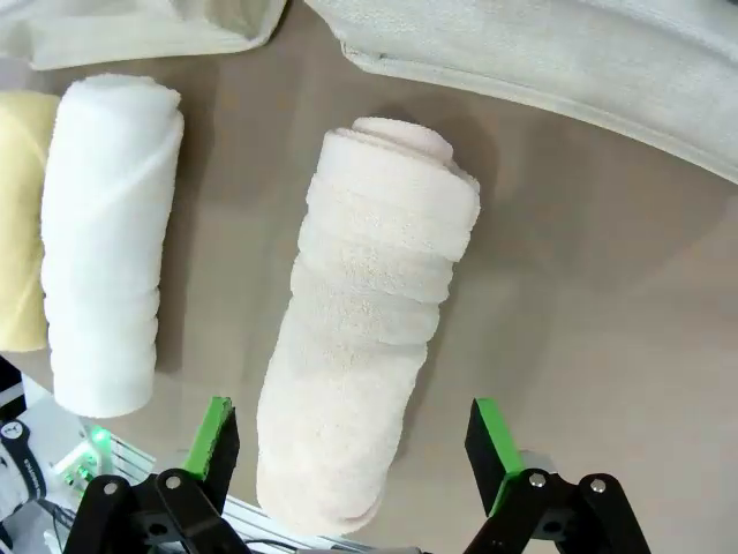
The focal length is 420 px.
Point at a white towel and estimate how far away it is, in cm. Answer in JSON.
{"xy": [110, 242], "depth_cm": 19.7}
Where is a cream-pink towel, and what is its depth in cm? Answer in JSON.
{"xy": [369, 335], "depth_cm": 16.5}
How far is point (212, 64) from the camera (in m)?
0.217
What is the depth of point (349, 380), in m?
0.170
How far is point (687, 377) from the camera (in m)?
0.197
